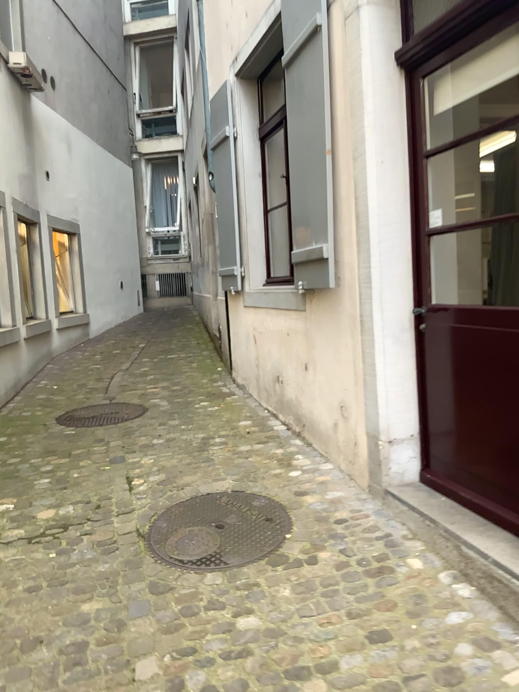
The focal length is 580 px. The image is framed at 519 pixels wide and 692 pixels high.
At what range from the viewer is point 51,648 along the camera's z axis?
2.08 meters

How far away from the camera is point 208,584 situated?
2.38 m

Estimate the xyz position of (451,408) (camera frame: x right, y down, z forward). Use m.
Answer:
(0.90, 0.33, 2.70)

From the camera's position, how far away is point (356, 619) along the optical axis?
83.3 inches

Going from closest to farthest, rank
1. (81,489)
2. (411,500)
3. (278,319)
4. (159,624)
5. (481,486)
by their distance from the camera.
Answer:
(159,624)
(481,486)
(411,500)
(81,489)
(278,319)

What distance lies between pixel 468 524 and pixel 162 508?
1.52m

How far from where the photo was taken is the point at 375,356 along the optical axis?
2.87 metres

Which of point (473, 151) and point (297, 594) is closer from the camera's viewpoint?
point (297, 594)

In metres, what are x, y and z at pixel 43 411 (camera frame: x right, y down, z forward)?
(-1.81, 0.61, 4.86)

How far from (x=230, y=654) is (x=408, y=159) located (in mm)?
2238

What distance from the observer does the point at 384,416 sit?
9.50ft

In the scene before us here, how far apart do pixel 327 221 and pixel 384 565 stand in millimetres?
1712

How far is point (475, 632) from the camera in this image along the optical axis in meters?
2.02

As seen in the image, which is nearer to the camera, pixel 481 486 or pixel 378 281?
pixel 481 486

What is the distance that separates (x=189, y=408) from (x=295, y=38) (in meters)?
2.83

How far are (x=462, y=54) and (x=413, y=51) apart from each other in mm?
226

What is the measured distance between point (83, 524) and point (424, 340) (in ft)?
6.37

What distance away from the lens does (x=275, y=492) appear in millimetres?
3152

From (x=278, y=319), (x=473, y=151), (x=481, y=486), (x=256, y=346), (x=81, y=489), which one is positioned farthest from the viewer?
(x=256, y=346)

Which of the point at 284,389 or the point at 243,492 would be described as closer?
the point at 243,492

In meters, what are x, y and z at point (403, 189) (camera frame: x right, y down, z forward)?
(0.70, -0.72, 2.78)

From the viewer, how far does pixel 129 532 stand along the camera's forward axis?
2809mm

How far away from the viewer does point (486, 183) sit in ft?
10.3
